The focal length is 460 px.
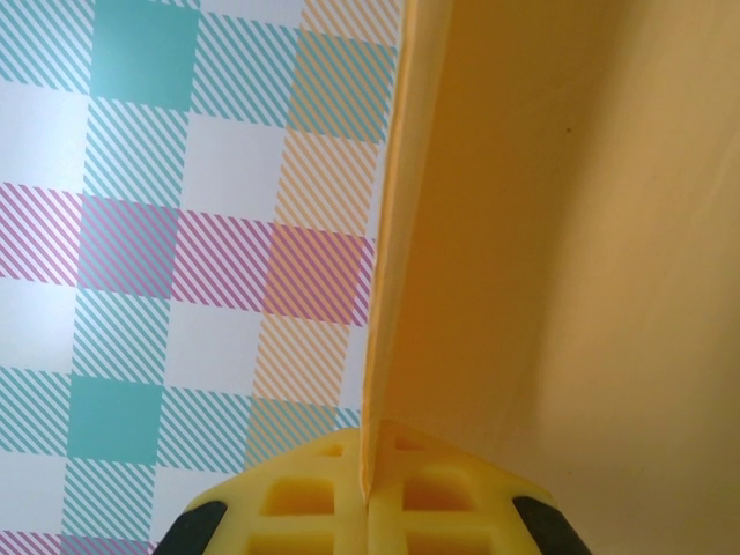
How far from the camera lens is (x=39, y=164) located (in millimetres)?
408

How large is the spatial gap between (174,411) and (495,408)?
0.413 m

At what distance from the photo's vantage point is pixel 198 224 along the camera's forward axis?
0.425m

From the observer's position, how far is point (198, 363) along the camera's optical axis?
0.446 m

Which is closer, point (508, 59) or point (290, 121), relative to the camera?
point (508, 59)

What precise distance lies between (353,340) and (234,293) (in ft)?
0.409

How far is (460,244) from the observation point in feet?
0.381

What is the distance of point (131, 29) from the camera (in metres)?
0.396

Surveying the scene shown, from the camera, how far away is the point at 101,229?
421 mm

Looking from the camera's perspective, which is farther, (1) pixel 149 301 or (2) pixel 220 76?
(1) pixel 149 301

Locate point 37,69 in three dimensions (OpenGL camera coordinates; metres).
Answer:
(-0.287, 0.184, -0.396)

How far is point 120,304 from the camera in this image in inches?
17.04

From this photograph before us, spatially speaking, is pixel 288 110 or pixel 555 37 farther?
pixel 288 110

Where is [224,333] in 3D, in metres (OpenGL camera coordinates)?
(-0.135, -0.053, -0.443)

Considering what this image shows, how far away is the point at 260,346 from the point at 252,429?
8.9 centimetres

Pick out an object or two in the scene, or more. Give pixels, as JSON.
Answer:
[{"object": "upright box wall", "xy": [555, 231]}]

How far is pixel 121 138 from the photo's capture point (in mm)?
409

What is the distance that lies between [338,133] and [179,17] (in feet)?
0.559
